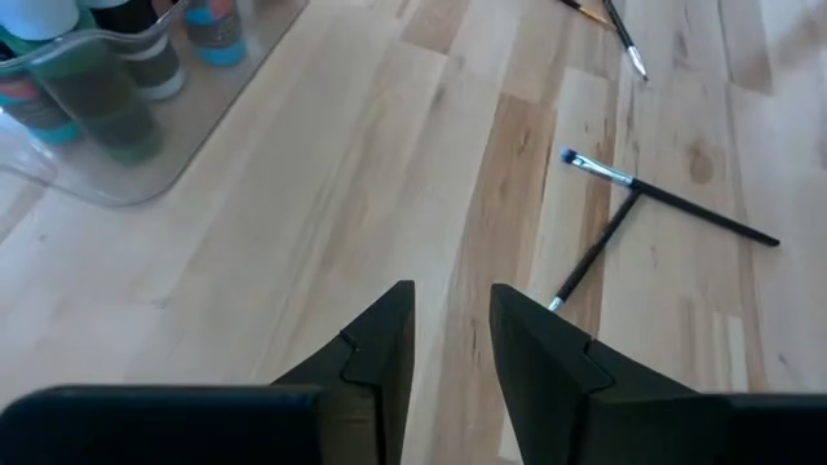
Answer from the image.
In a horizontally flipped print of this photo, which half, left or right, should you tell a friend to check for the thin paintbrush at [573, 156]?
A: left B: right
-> A
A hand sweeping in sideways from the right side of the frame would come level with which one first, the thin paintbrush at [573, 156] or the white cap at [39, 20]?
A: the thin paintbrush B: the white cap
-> A
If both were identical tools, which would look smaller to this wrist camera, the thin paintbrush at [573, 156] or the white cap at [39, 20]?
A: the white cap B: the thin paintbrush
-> B
